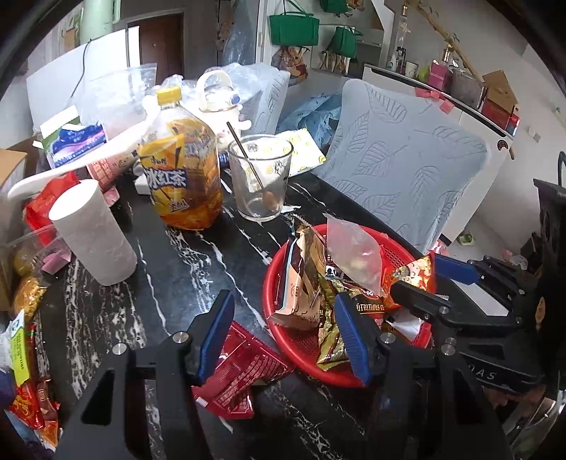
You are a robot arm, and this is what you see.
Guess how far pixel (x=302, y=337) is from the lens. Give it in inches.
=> 7.0 inches
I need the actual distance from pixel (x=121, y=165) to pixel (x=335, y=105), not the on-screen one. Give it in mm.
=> 1578 millimeters
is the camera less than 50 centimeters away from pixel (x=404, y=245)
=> yes
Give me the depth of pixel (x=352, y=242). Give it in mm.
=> 180 millimeters
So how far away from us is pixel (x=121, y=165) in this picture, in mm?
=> 350 millimeters
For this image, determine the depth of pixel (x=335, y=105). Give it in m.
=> 1.424 meters
